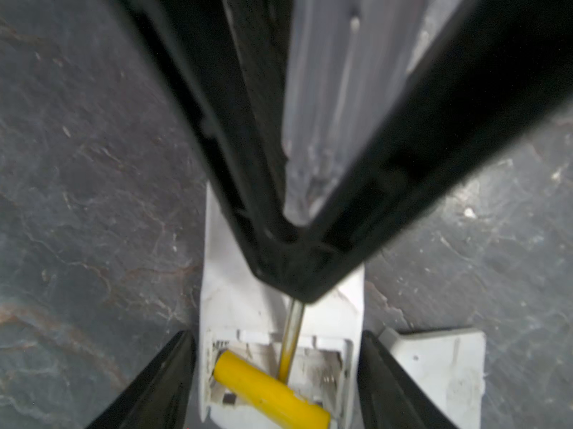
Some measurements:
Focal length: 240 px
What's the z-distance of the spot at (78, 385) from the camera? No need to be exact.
It's 10 cm away.
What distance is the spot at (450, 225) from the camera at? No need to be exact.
About 10 cm from the camera.
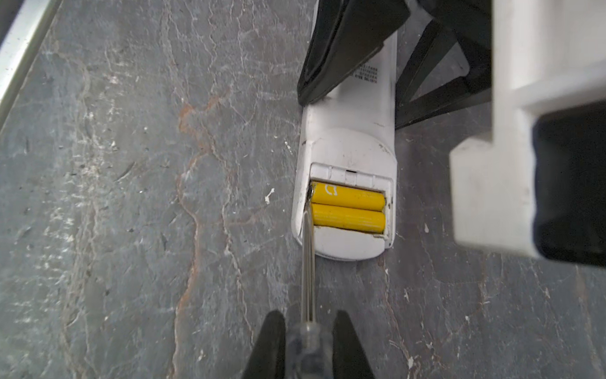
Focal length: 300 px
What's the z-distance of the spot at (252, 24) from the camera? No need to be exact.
It's 17 cm away.
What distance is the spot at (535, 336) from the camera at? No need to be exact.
About 21 cm from the camera.
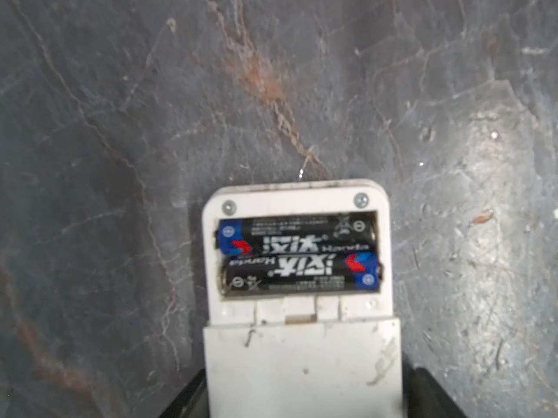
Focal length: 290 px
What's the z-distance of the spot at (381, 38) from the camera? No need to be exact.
It's 9 cm away.
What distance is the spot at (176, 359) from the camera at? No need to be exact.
About 10 cm from the camera.
